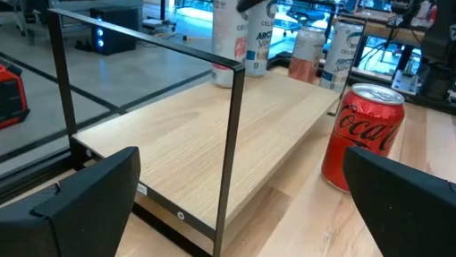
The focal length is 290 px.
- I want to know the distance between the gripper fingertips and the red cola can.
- Around 26.0cm to the red cola can.
